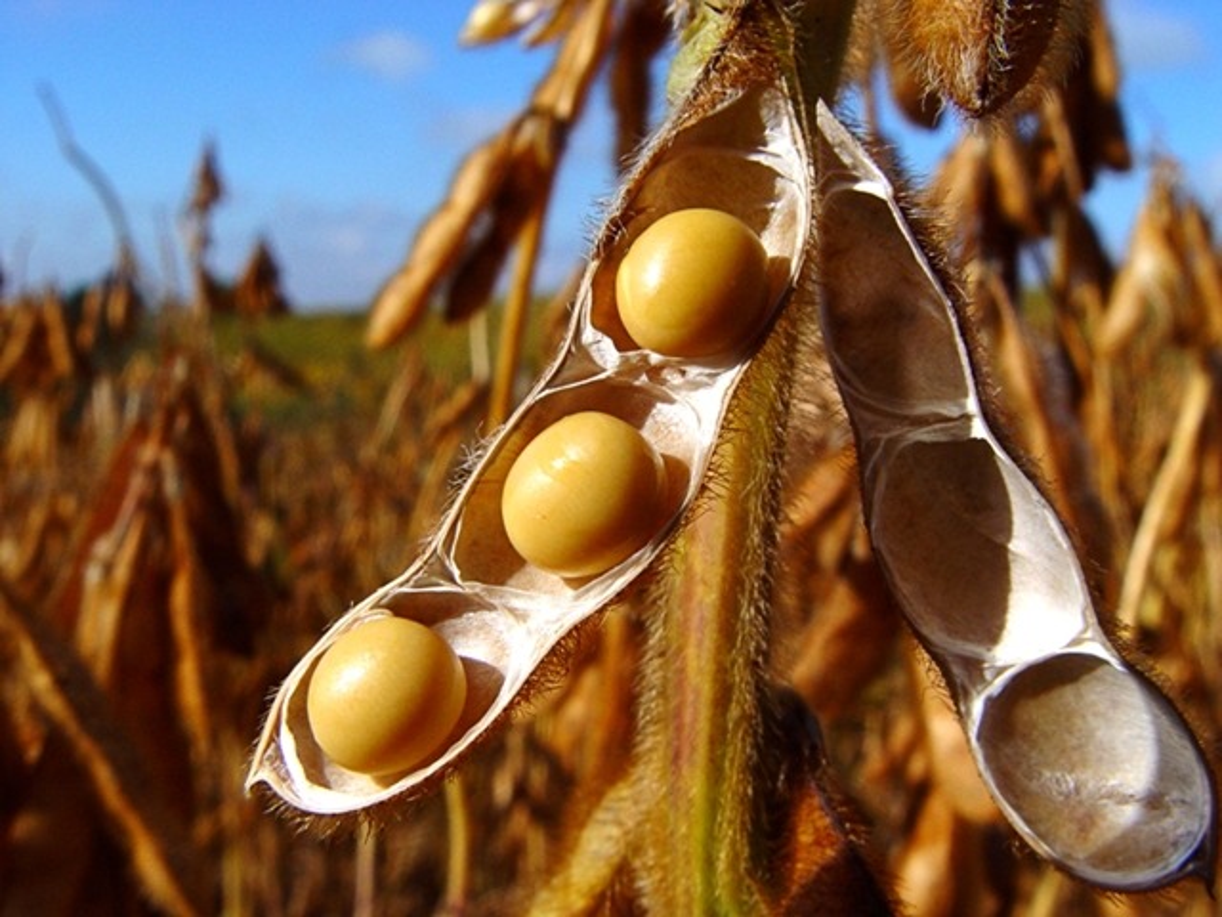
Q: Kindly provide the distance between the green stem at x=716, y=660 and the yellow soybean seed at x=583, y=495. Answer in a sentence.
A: My estimate is 1.1 cm.
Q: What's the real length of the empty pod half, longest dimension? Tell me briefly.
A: Around 4.2 cm long.
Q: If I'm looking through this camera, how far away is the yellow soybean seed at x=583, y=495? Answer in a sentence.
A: The yellow soybean seed at x=583, y=495 sits about 8.2 cm away.
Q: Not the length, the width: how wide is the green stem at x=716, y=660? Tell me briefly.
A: 0.6 cm
